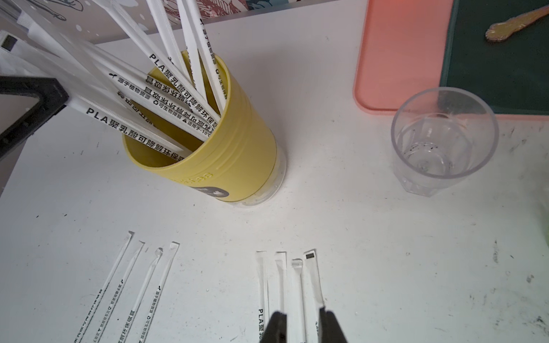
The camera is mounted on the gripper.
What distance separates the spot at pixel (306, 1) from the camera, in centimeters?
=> 48 cm.
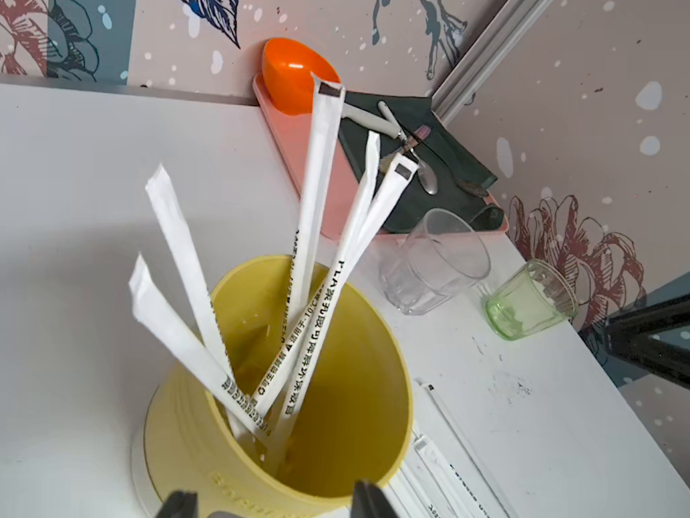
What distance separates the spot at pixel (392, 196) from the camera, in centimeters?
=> 25 cm.
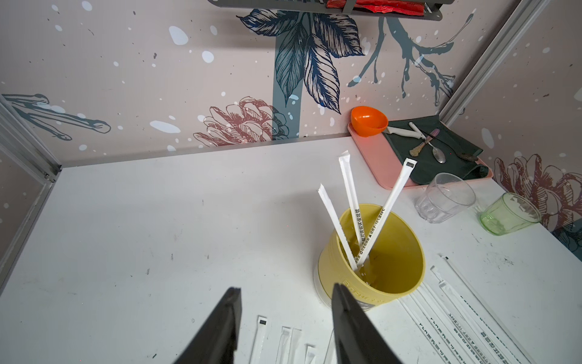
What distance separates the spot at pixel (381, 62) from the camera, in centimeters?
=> 59 cm.
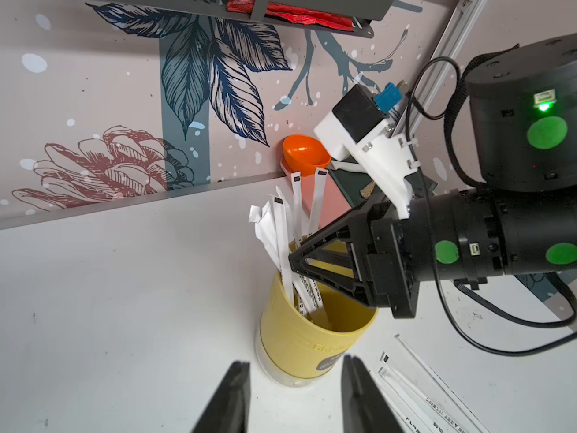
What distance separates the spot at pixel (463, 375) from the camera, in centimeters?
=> 46 cm.
